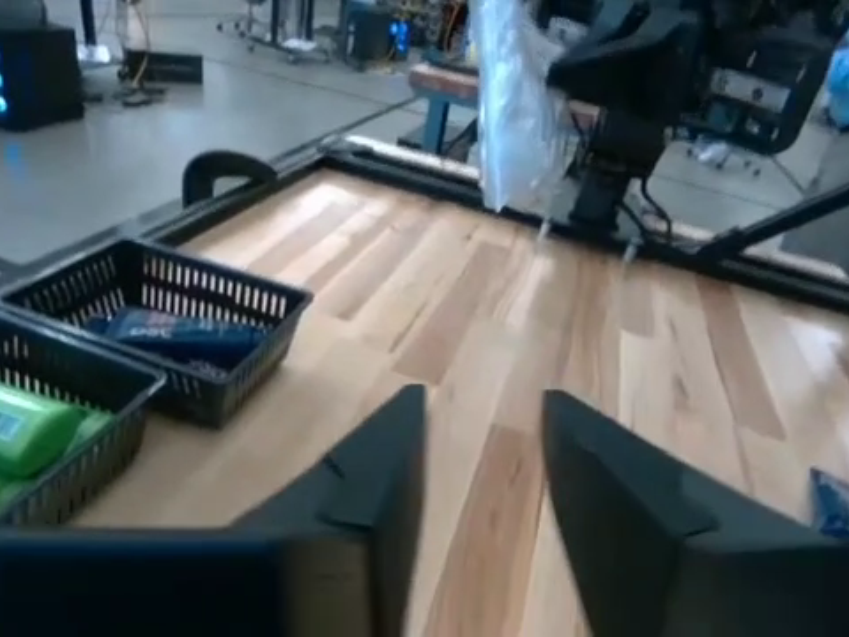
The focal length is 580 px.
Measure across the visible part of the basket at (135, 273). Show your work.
Actual size ~ 16.3 cm
Opposite edges: (16, 285), (277, 365)
Size in the image = sqrt((277 - 16)**2 + (365 - 285)**2) = 273 px
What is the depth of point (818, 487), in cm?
38.4
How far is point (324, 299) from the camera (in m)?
0.494
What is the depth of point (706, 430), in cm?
43.4
